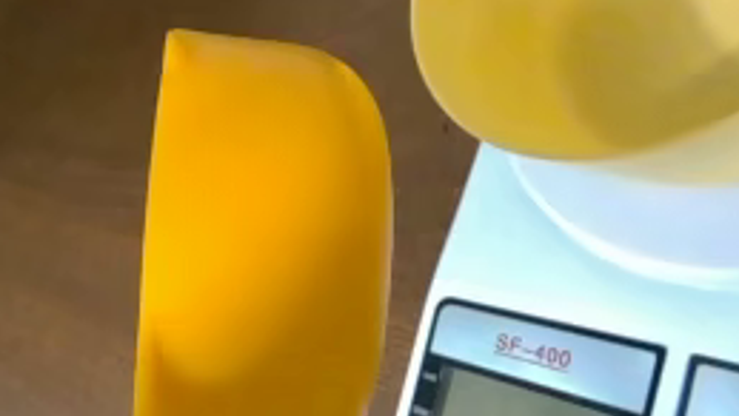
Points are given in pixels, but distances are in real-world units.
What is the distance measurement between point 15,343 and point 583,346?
330 millimetres

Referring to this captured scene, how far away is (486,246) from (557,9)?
68 millimetres

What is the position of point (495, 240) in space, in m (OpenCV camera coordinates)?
(0.034, 0.009, 0.281)

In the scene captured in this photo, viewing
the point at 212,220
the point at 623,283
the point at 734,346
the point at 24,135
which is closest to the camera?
the point at 212,220

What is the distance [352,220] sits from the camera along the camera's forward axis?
105 millimetres

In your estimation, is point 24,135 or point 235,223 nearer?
point 235,223

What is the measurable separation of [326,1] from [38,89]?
24.9 centimetres

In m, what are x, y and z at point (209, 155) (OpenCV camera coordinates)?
(-0.018, -0.006, 0.102)

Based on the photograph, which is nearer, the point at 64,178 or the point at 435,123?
the point at 435,123

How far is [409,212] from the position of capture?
338 mm

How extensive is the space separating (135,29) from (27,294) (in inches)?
6.38

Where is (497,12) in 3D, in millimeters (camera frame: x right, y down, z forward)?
(32, -52, 259)

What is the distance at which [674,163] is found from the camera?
0.203m

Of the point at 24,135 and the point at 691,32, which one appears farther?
the point at 24,135

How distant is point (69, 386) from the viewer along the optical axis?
0.429 metres

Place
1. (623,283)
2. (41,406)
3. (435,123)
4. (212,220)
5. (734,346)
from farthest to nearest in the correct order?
(41,406) → (435,123) → (623,283) → (734,346) → (212,220)

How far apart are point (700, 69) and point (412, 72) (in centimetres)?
13.7

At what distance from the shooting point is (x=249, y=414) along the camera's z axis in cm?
10.0

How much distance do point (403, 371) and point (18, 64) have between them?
41.6 cm

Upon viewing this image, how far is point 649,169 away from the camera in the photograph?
209 millimetres

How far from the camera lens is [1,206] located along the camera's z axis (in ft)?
1.792

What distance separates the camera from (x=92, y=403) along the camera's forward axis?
0.412m

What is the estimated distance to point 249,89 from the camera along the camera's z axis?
108 mm
